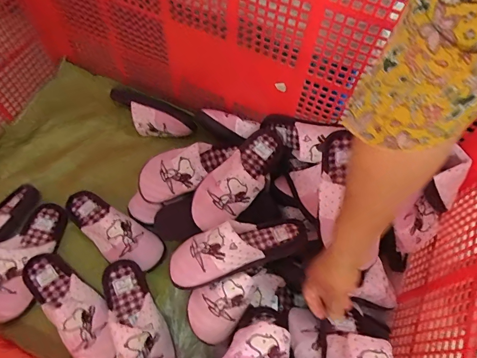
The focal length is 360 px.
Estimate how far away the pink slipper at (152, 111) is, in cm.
88.7
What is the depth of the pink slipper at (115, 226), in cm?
75.2
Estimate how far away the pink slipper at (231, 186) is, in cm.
71.9
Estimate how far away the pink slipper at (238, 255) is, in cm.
63.4
